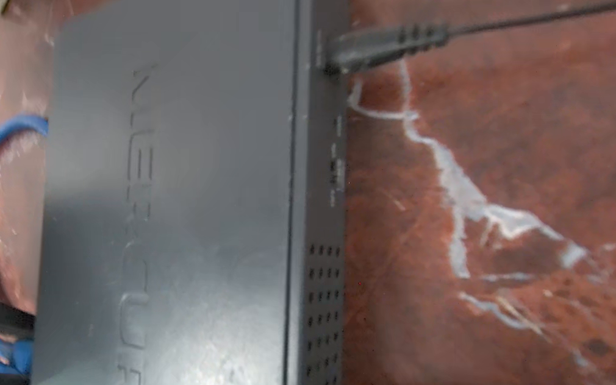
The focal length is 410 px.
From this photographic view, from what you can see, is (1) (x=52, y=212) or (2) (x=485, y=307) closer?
(2) (x=485, y=307)

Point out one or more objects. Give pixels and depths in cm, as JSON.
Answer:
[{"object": "black power plug", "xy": [383, 45], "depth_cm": 9.5}]

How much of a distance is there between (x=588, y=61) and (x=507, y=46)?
15 mm

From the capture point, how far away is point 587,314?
8.9cm

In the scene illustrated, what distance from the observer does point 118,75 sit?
11.9 centimetres

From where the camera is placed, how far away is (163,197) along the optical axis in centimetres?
10.4

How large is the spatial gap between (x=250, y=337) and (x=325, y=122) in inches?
1.93

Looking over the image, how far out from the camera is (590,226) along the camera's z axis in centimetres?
9.1

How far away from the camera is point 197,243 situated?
9.6 centimetres

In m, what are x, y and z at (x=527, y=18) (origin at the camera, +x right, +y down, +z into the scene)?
(0.045, -0.034, 0.099)

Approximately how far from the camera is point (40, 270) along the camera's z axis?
126mm

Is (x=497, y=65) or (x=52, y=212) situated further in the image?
(x=52, y=212)

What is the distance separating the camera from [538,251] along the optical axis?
3.70 inches

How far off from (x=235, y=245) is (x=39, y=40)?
0.575 feet

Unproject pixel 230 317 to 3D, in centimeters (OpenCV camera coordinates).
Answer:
(-1.8, 2.6, 8.9)

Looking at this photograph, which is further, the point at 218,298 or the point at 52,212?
the point at 52,212

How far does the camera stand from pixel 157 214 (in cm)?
10.4

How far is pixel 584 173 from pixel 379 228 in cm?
4.2
